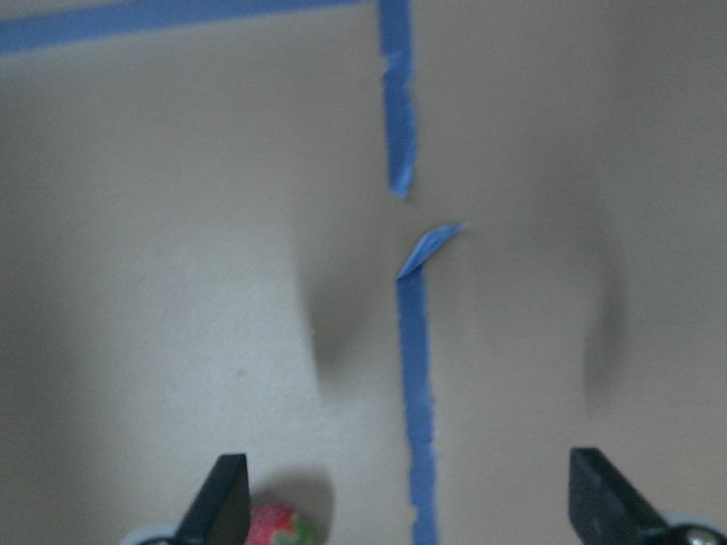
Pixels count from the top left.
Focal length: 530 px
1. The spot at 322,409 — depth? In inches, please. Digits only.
7.1
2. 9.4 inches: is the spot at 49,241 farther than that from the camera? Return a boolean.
False
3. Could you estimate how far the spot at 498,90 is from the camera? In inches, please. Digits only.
6.3
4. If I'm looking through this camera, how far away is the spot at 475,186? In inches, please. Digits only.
6.5
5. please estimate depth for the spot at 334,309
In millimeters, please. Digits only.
174
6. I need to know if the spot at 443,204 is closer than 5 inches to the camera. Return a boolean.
False
